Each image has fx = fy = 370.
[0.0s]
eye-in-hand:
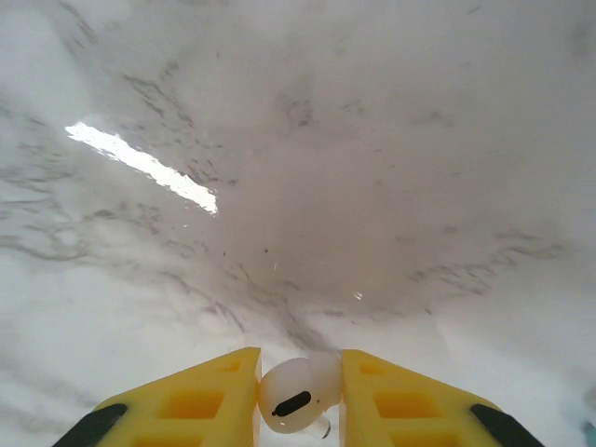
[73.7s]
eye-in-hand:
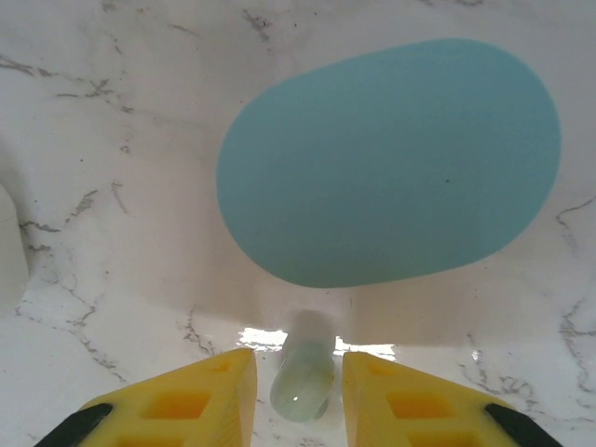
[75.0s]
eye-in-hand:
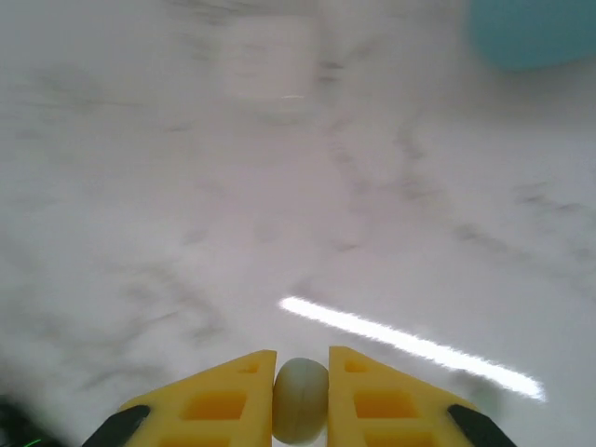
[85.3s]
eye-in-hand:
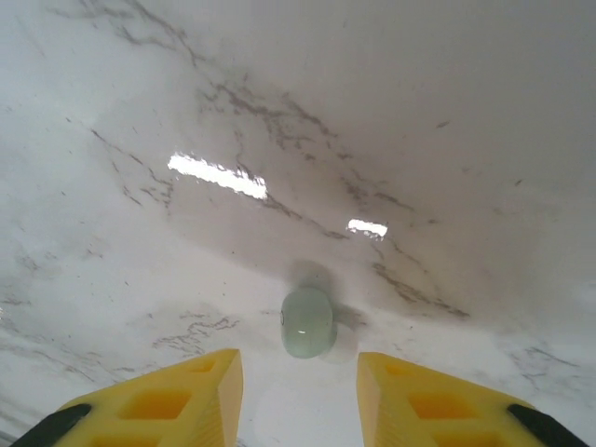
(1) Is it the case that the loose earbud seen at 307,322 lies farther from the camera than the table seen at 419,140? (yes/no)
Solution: yes
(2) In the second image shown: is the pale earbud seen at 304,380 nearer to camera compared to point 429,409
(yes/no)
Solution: no
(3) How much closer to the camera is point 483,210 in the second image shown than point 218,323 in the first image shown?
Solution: 0.026 m
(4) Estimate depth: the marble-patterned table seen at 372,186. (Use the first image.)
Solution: 0.093 m
